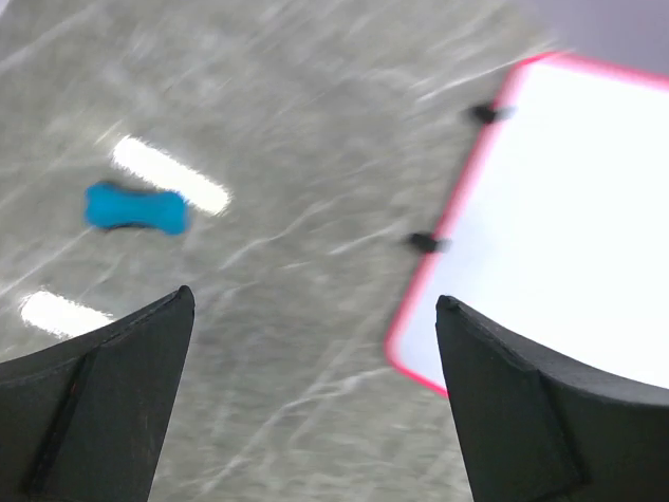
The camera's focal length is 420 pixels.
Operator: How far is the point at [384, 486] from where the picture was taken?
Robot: I'd say 43.3 cm.
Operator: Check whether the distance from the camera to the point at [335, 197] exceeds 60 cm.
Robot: nope
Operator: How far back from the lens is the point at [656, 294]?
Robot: The camera is 37.8 cm from the point at [656, 294].
